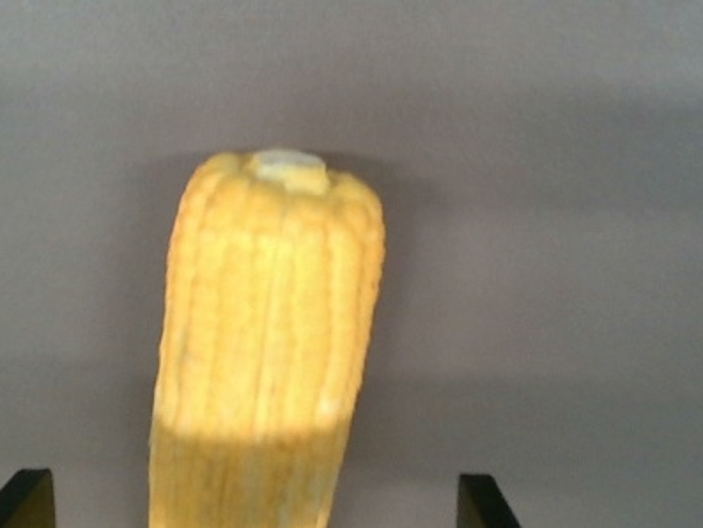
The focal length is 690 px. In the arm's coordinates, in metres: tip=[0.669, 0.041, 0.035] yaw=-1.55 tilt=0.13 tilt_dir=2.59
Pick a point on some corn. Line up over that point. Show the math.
Corn: at (277, 245)
Spot straight below the gripper: (262, 489)
Error right in the picture ≈ 0.005 m
Error up in the picture ≈ 0.062 m
Picture right, in the arm's axes = (cos(yaw), sin(yaw)) = (cos(-1.55), sin(-1.55)) = (0.021, -1.000)
Picture up, in the arm's axes = (-sin(yaw), cos(yaw)) = (1.000, 0.021)
Move = error right · picture right + error up · picture up = 0.005 · (0.021, -1.000) + 0.062 · (1.000, 0.021) = (0.062, -0.004) m
Goal = tip + move = (0.669, 0.041) + (0.062, -0.004) = (0.731, 0.037) m
Distance to move = √(0.062² + (-0.004)²) = 0.062 m
Lined up before moving (within 0.02 m)? 0.062 ≥ 0.02, so no
